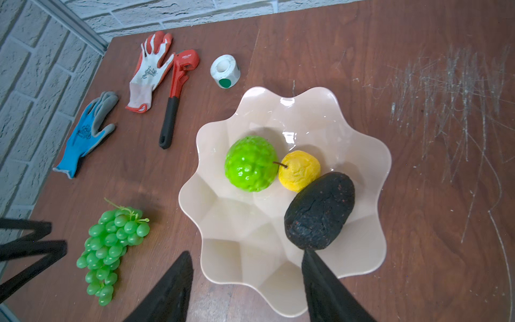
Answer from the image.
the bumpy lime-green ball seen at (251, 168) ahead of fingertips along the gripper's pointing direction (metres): 0.129
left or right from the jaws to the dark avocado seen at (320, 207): right
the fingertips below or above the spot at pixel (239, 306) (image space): above
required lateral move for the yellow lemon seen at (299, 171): right
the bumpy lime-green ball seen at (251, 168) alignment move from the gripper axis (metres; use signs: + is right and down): [0.006, 0.023]
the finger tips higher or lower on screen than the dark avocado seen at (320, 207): lower
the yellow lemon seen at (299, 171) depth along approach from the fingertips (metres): 0.123
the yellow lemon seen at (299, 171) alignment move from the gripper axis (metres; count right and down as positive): [0.064, 0.024]
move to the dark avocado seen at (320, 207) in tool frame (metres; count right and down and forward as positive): [0.076, 0.038, 0.080]
